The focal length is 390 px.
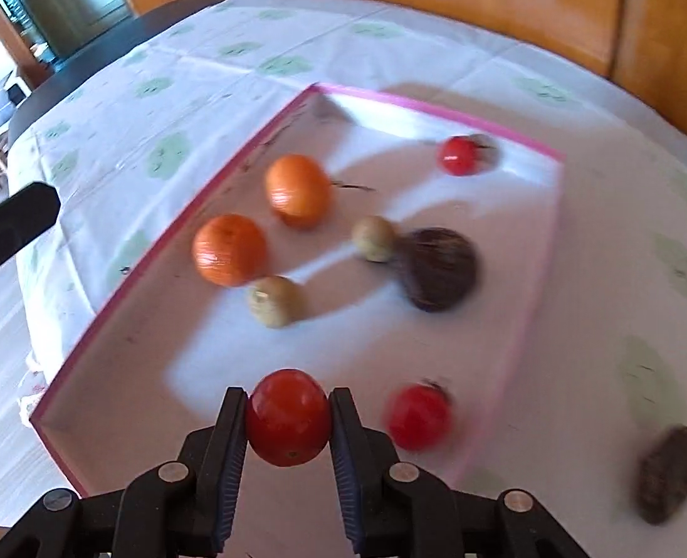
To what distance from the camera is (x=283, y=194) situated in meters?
0.199

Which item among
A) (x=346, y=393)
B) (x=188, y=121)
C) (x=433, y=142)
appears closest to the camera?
(x=346, y=393)

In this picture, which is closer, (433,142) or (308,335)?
(308,335)

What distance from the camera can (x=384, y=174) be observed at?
9.53 inches

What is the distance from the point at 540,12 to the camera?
0.315 meters

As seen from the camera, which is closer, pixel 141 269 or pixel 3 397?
pixel 141 269

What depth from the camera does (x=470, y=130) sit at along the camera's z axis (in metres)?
0.229

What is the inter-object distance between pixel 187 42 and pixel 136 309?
47.4 cm

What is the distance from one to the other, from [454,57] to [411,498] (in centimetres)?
37.9

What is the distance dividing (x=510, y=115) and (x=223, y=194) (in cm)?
22.9

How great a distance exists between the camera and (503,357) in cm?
17.2

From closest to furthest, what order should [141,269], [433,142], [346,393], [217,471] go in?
[217,471] → [346,393] → [141,269] → [433,142]

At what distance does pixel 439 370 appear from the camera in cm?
17.4

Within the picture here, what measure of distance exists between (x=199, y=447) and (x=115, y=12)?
4598mm

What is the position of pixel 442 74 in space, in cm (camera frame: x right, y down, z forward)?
(9.5, -18.5, 31.0)

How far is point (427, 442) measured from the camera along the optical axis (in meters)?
0.143

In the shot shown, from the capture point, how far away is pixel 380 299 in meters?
0.196

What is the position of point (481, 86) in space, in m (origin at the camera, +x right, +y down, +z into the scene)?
(0.125, -0.167, 0.293)

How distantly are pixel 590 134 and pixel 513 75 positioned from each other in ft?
0.311

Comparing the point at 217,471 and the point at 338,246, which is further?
the point at 338,246

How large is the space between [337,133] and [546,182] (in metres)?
0.151

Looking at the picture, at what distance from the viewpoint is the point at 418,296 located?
0.581 feet

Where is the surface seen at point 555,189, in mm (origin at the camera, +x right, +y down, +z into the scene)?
(124, -52, 196)
